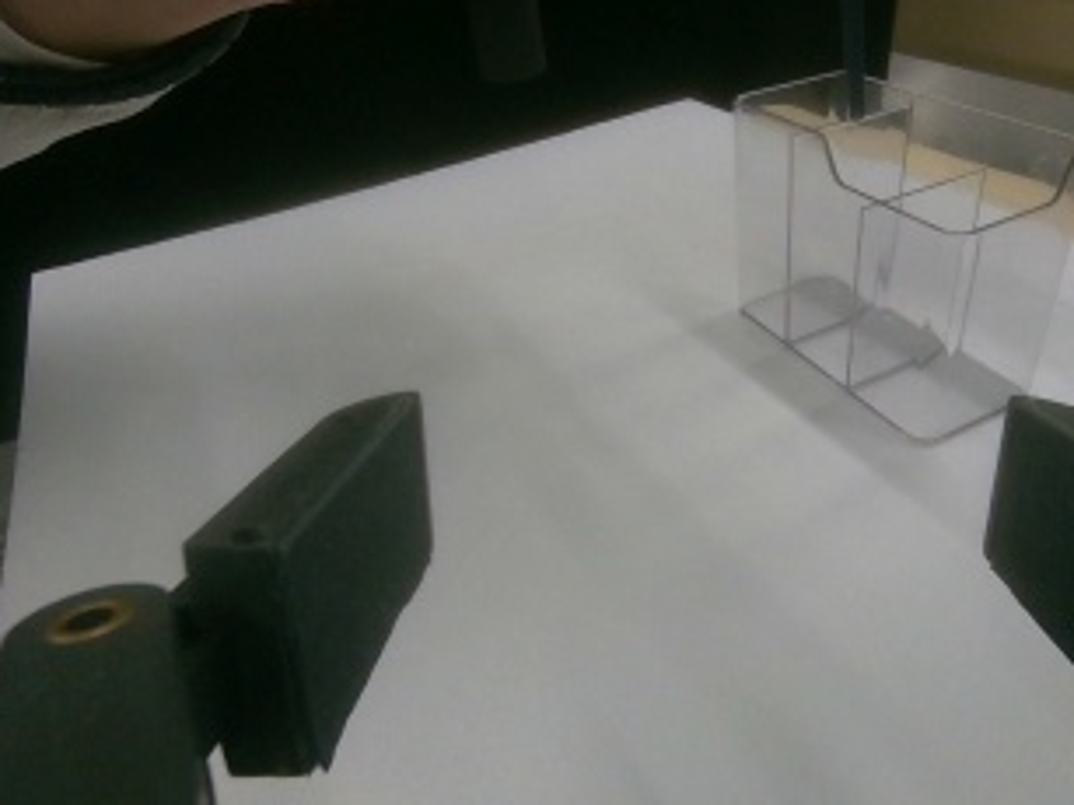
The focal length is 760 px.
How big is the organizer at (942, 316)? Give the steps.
Real span ≈ 13.0 cm
Edges: (738, 215), (1055, 303)
Apparent span = √((1055 − 738)² + (303 − 215)²) = 329 px
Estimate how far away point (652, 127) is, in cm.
59.0
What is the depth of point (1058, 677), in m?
0.203
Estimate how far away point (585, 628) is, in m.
0.228
